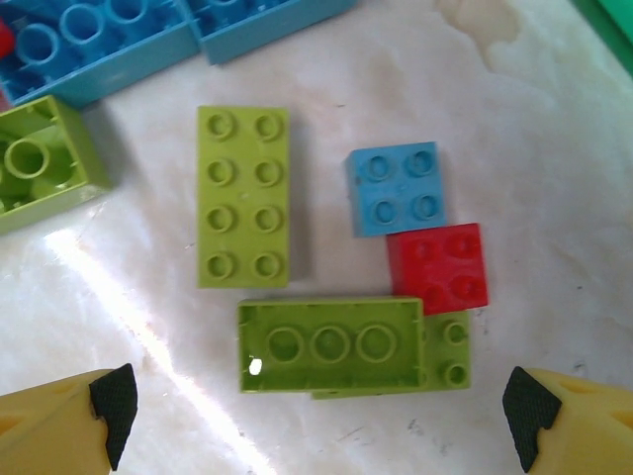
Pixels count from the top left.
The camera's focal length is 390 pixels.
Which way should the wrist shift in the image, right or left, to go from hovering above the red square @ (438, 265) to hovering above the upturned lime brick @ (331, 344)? left
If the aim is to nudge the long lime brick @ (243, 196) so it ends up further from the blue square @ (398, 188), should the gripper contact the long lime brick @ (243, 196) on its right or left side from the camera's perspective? right
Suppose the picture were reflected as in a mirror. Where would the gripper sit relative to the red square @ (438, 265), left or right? right
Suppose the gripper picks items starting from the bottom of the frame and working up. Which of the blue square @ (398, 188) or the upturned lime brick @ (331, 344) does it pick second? the blue square
